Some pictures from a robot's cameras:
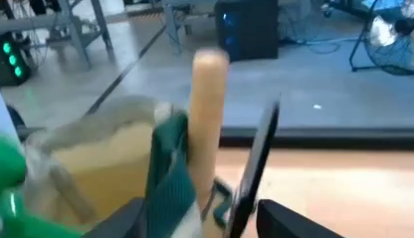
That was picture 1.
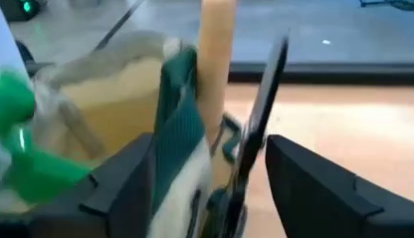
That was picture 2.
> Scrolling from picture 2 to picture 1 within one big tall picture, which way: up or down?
Up.
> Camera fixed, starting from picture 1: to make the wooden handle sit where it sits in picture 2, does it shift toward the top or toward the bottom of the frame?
Toward the top.
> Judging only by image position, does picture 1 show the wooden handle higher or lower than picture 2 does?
Lower.
